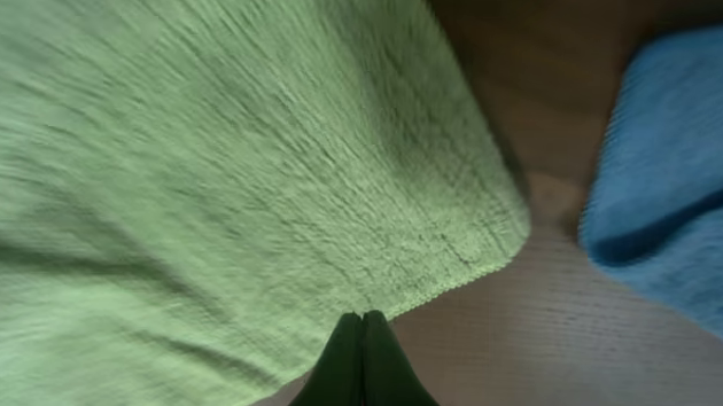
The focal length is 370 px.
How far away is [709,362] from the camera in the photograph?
0.219 m

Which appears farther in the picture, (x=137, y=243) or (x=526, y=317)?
(x=526, y=317)

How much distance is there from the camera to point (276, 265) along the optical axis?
0.482 feet

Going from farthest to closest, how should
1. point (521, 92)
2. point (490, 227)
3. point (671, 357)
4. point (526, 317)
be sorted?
point (671, 357) > point (526, 317) > point (490, 227) > point (521, 92)

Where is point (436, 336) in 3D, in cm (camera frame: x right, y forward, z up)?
(3.6, 17.9, -6.4)

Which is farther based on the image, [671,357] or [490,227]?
[671,357]

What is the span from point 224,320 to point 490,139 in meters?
0.129

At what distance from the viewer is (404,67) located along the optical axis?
11.8 centimetres

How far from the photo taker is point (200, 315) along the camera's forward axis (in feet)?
0.503

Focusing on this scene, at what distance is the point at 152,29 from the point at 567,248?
175 millimetres

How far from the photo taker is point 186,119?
0.382ft

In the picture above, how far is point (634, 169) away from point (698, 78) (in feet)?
0.113

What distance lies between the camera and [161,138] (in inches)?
4.66

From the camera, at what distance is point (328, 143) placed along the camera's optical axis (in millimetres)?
127

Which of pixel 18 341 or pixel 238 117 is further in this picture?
pixel 18 341

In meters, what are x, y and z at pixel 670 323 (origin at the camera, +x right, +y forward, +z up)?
(0.164, 0.198, -0.064)

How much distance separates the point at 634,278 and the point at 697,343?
0.097 meters

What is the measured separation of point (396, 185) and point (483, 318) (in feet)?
0.282

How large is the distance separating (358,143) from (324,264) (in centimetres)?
5.2

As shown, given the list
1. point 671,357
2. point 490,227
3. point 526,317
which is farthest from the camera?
point 671,357

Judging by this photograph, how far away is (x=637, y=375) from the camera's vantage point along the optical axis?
217 mm

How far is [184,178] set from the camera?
0.125 metres

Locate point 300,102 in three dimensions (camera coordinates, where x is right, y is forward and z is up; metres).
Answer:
(-0.020, 0.119, 0.032)
